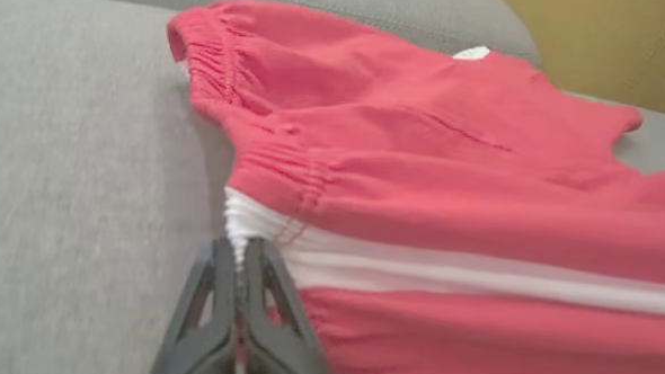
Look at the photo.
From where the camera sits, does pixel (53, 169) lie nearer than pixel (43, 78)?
Yes.
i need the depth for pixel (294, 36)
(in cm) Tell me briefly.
Around 24.6 centimeters.
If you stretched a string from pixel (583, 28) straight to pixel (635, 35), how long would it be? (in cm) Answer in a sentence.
It's about 6.2 centimeters.
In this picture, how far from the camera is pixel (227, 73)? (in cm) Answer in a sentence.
I'd say 20.9 centimeters.
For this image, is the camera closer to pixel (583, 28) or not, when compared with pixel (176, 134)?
No.
